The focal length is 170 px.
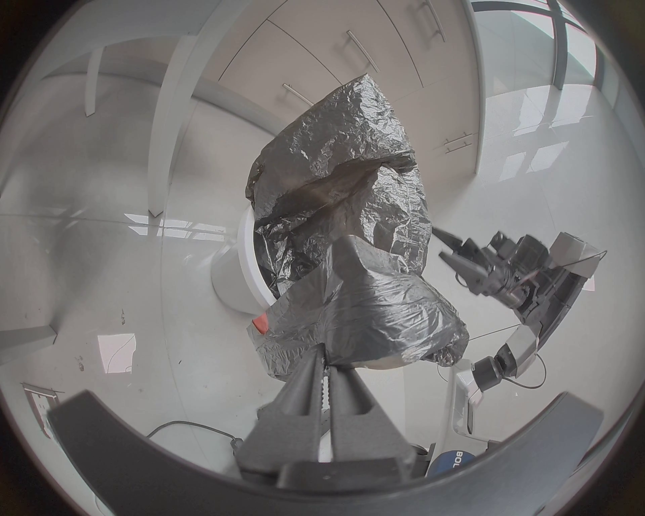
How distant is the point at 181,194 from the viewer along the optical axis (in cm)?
32.1

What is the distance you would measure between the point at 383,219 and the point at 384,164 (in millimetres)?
48

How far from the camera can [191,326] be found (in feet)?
0.937

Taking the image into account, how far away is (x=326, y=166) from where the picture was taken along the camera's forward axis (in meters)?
0.126

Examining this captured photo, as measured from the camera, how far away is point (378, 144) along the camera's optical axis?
4.71 inches

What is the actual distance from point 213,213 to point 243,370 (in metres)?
0.382

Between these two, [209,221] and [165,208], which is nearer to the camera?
[165,208]

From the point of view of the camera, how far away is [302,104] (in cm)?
44.3

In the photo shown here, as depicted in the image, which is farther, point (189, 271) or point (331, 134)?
point (189, 271)

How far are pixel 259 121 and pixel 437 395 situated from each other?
176.1 centimetres

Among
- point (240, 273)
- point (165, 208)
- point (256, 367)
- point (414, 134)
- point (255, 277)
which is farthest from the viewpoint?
point (414, 134)

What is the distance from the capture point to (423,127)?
0.541m

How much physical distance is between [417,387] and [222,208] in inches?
57.41

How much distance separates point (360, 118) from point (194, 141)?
0.497 meters

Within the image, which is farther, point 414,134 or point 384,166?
point 414,134

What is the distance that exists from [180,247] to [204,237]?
2.36 inches

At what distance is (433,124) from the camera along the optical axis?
20.36 inches

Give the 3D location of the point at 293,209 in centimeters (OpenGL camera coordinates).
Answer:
(-2.7, 4.6, -15.9)

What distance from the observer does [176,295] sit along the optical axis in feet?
0.912

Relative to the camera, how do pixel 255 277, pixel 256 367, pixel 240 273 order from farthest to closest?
pixel 256 367, pixel 240 273, pixel 255 277

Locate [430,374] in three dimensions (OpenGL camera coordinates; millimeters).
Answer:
(710, -764, -893)

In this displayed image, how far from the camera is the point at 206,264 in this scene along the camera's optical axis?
342mm

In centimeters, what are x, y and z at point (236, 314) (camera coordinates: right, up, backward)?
(-19.8, -12.9, -36.7)
